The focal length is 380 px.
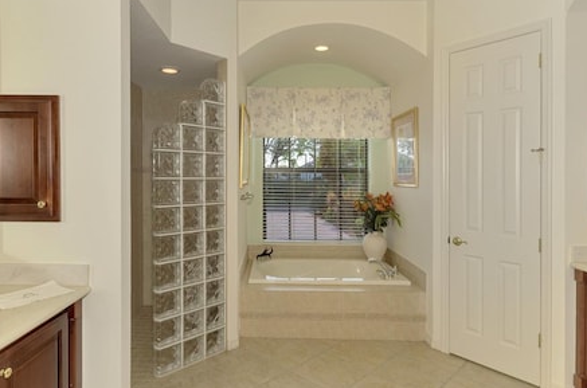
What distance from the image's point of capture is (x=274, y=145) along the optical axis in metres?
4.50

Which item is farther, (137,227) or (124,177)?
(137,227)

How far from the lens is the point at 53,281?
5.54 feet

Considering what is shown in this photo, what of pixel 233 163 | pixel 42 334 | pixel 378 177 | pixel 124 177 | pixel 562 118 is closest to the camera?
pixel 42 334

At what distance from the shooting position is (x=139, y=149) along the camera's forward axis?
3.78 m

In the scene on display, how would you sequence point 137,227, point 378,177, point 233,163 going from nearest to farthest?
point 233,163 → point 137,227 → point 378,177

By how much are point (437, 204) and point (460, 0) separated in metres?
1.56

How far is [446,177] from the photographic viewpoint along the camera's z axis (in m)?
3.10

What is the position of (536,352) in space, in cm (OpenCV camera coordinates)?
(158, 103, 274)

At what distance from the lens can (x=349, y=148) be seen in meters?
4.59

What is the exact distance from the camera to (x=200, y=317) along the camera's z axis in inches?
112

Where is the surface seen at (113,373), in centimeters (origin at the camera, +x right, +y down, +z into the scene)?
(-86, 85, 177)

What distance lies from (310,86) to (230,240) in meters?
2.21

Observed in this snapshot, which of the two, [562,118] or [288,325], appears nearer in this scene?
[562,118]

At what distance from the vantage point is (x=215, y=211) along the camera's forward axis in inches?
116

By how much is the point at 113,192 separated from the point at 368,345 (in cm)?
243

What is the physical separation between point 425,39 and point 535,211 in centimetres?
158

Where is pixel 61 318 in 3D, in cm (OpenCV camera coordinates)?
(-98, 53, 155)

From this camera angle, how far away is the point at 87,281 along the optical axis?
1734 millimetres

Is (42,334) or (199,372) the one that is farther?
(199,372)

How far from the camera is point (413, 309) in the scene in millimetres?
3352

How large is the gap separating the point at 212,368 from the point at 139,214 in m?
1.76

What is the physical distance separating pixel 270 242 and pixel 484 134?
251 centimetres
